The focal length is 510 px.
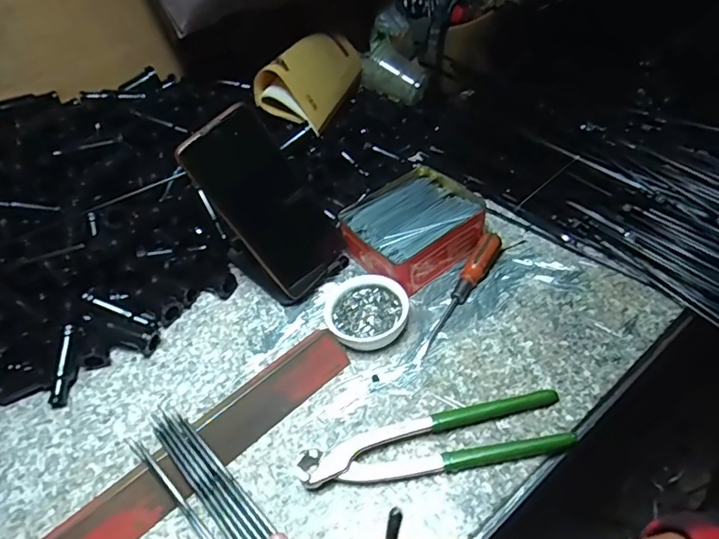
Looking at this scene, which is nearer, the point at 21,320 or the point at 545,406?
the point at 545,406

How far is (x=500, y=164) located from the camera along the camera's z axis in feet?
1.868

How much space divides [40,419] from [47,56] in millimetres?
382

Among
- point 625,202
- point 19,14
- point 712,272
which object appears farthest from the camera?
point 19,14

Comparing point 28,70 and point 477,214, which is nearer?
point 477,214

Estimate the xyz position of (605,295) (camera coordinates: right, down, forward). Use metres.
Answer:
(0.227, 0.024, 0.456)

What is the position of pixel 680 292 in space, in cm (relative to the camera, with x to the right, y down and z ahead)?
(29.1, 2.1, 44.5)

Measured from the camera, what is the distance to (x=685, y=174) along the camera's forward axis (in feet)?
1.545

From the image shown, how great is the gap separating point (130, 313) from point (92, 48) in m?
0.314

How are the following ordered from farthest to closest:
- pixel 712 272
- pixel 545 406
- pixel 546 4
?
1. pixel 546 4
2. pixel 712 272
3. pixel 545 406

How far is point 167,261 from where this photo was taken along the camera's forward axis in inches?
20.65

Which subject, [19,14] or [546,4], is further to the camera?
[546,4]

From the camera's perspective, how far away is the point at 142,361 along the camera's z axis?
478 millimetres

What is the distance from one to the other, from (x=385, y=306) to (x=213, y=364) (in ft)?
0.531

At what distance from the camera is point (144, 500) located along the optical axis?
372 millimetres

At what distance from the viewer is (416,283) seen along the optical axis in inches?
18.92

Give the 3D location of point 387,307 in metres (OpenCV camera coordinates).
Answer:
(0.027, 0.034, 0.467)

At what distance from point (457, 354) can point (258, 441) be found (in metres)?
0.177

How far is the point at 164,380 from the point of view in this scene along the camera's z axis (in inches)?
18.06

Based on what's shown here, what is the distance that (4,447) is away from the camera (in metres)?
0.437

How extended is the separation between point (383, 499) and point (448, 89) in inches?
23.00

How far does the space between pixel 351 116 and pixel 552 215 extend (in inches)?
12.04

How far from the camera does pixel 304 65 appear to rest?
610 mm
